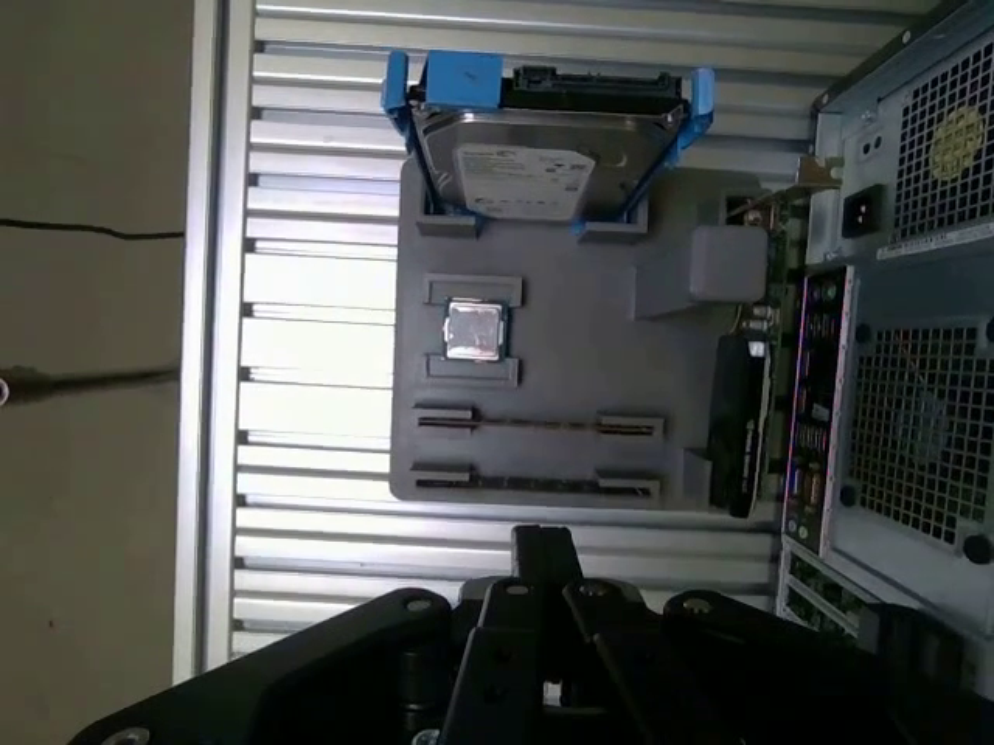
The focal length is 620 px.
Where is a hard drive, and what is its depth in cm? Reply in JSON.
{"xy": [536, 155], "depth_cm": 25.4}
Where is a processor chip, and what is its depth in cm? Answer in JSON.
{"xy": [476, 329], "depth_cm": 35.7}
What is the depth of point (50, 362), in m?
1.174
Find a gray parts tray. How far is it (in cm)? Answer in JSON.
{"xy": [544, 363], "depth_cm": 36.9}
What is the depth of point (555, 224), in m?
0.365
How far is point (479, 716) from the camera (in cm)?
7.9
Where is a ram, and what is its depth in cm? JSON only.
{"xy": [536, 422], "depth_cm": 36.9}
